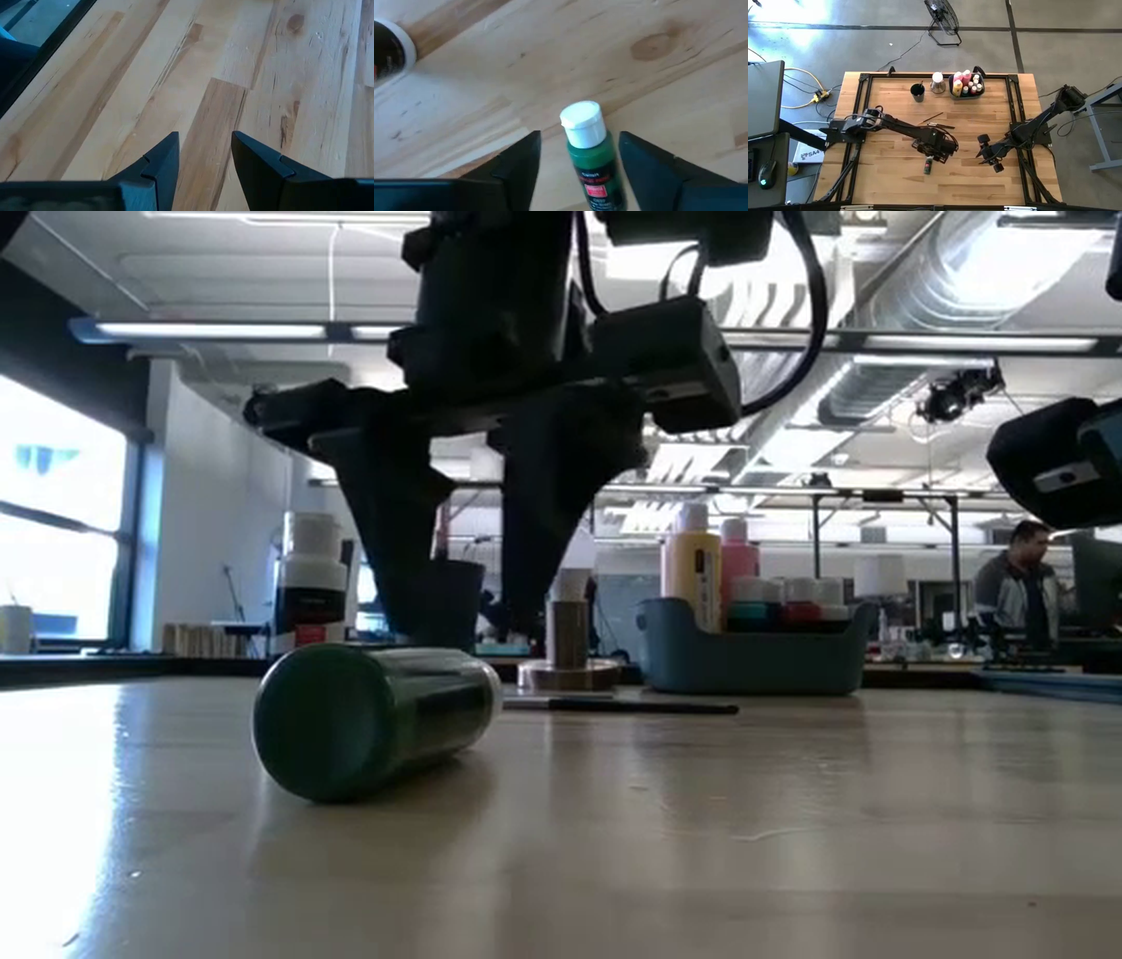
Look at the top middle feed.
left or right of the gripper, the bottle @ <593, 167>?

Right, no doubt.

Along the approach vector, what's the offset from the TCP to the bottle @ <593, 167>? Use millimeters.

Approximately 9 mm.

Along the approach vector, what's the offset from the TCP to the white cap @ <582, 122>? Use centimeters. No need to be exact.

1 cm in the pointing direction.

